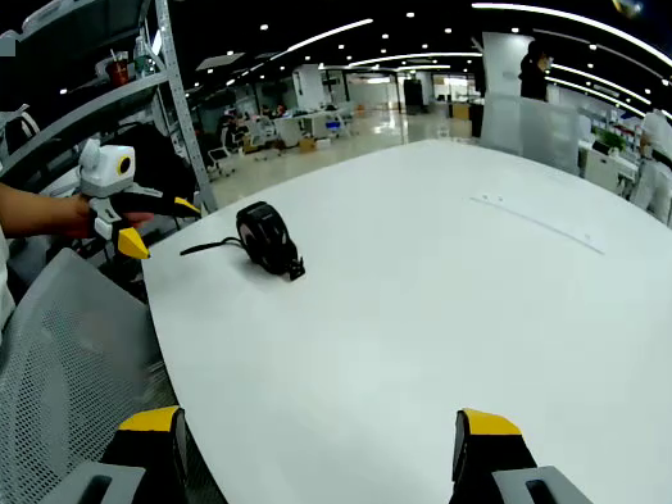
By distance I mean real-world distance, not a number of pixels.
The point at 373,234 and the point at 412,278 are 110 millimetres apart.
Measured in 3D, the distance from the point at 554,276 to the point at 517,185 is 309 millimetres.
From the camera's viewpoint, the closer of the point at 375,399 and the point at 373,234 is the point at 375,399.
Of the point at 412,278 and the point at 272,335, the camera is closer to the point at 272,335.
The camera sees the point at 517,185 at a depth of 479 millimetres.
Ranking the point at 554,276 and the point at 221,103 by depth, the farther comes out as the point at 221,103.
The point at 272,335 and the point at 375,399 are 116 millimetres apart.
